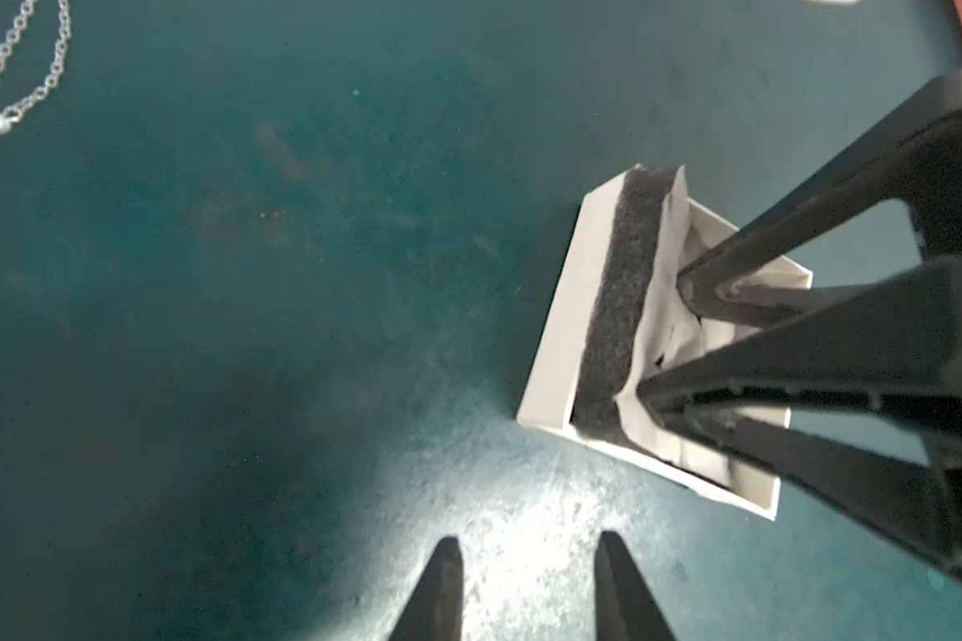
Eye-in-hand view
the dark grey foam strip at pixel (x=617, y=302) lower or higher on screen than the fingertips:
higher
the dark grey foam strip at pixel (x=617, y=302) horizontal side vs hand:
right
